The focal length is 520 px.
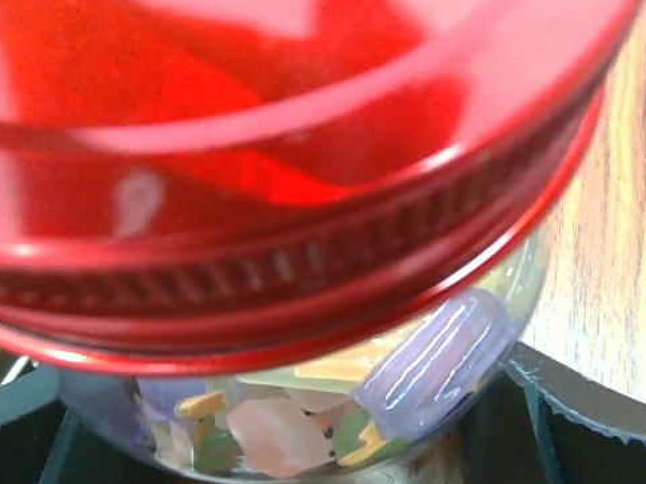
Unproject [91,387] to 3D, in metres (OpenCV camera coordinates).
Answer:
(-0.037, 0.023, 0.086)

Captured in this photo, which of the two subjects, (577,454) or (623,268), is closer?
(577,454)

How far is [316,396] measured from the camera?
0.243 feet

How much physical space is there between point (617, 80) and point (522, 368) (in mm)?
150

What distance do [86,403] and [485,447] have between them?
7.6 cm

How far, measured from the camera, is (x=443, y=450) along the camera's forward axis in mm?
138

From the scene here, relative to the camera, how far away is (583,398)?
0.261 feet

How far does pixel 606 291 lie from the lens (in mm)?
154

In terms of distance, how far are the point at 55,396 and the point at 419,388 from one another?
5.6 centimetres

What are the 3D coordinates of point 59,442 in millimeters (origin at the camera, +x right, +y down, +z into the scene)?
(-38, 29, 77)

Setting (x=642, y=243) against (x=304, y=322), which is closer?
(x=304, y=322)

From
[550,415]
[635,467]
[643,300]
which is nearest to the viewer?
[635,467]

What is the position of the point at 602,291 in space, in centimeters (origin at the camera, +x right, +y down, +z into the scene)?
(8.5, 1.5, 15.4)

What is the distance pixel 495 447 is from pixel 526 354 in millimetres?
19

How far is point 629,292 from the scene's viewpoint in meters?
0.153

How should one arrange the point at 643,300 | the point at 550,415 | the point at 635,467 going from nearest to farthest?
the point at 635,467
the point at 550,415
the point at 643,300

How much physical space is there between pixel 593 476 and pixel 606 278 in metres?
0.111

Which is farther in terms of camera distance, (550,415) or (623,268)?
(623,268)

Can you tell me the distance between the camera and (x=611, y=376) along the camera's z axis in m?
0.142

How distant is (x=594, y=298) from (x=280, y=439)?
0.379 ft

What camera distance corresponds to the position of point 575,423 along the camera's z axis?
0.068 m

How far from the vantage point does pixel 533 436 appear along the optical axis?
3.14 inches

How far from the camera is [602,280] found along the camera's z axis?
0.509 ft
